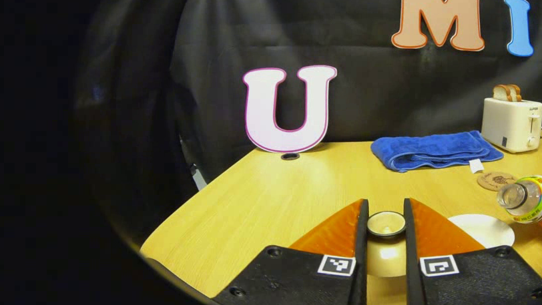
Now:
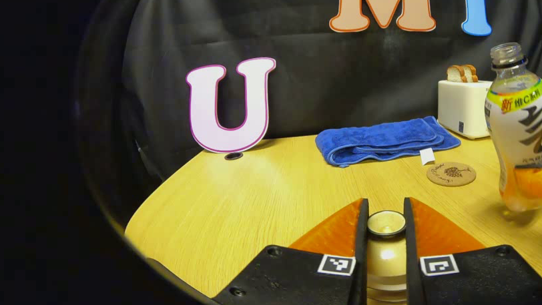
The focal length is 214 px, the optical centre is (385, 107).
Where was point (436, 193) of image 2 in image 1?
[487, 197]
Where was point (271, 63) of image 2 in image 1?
[332, 71]
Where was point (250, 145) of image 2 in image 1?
[308, 147]
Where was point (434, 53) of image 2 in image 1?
[481, 71]
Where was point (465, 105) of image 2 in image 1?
[509, 122]
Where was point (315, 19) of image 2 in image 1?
[376, 33]
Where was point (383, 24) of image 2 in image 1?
[439, 42]
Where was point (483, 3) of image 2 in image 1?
[527, 24]
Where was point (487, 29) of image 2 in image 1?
[529, 50]
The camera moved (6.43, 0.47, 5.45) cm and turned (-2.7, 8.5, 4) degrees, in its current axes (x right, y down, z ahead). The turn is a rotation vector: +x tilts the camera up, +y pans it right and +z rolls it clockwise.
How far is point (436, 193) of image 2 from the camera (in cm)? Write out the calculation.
Same point in image 1: (487, 197)
Lens distortion: too large to triangulate
Depth by eye: about 29.9 cm
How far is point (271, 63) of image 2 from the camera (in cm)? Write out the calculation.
Same point in image 1: (332, 71)
Lens distortion: too large to triangulate
Depth by eye: about 54.0 cm
